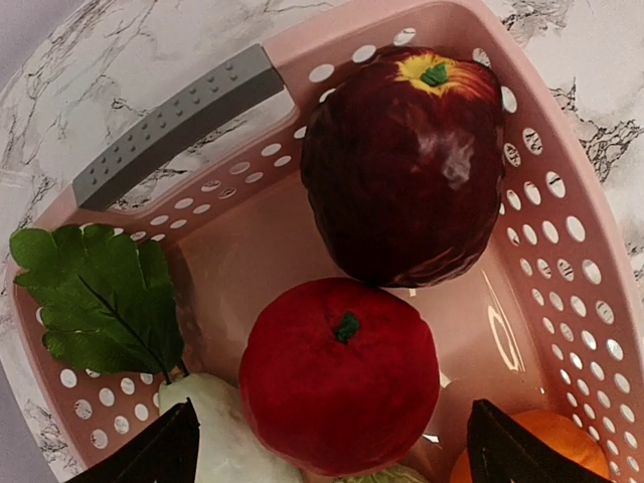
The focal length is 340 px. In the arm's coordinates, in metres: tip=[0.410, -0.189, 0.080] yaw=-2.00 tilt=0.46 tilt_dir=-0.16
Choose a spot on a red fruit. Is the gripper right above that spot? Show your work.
Red fruit: at (338, 371)
Going straight down, the gripper lands at: (331, 424)
Gap right in the image ≈ 0.002 m
Gap up in the image ≈ 0.017 m
Image right, in the arm's axes = (cos(yaw), sin(yaw)) = (cos(-2.00), sin(-2.00)) = (-0.416, -0.909)
Image up, in the arm's axes = (-sin(yaw), cos(yaw)) = (0.909, -0.416)
Move = gap right × image right + gap up × image up = 0.002 × (-0.416, -0.909) + 0.017 × (0.909, -0.416) = (0.015, -0.009) m
Target = tip + move = (0.410, -0.189) + (0.015, -0.009) = (0.425, -0.198) m
Length of the move = √(0.015² + (-0.009)²) = 0.017 m
Lined up (within 0.02 m)? 0.017 < 0.02, so yes
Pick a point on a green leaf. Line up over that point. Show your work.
Green leaf: at (104, 291)
Going straight down, the gripper lands at: (331, 424)
Gap right in the image ≈ -0.098 m
Gap up in the image ≈ 0.037 m
Image right, in the arm's axes = (cos(yaw), sin(yaw)) = (cos(-2.00), sin(-2.00)) = (-0.416, -0.909)
Image up, in the arm's axes = (-sin(yaw), cos(yaw)) = (0.909, -0.416)
Move = gap right × image right + gap up × image up = -0.098 × (-0.416, -0.909) + 0.037 × (0.909, -0.416) = (0.074, 0.074) m
Target = tip + move = (0.410, -0.189) + (0.074, 0.074) = (0.484, -0.115) m
Length of the move = √(0.074² + 0.074²) = 0.105 m
Lined up to begin with (within 0.02 m)? 0.105 ≥ 0.02, so no
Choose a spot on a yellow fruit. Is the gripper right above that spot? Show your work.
Yellow fruit: at (555, 430)
Going straight down, the gripper lands at: (331, 424)
Gap right in the image ≈ 0.092 m
Gap up in the image ≈ -0.026 m
Image right, in the arm's axes = (cos(yaw), sin(yaw)) = (cos(-2.00), sin(-2.00)) = (-0.416, -0.909)
Image up, in the arm's axes = (-sin(yaw), cos(yaw)) = (0.909, -0.416)
Move = gap right × image right + gap up × image up = 0.092 × (-0.416, -0.909) + (-0.026) × (0.909, -0.416) = (-0.062, -0.073) m
Target = tip + move = (0.410, -0.189) + (-0.062, -0.073) = (0.348, -0.262) m
Length of the move = √((-0.062)² + (-0.073)²) = 0.096 m
Lined up (within 0.02 m)? 0.096 ≥ 0.02, so no
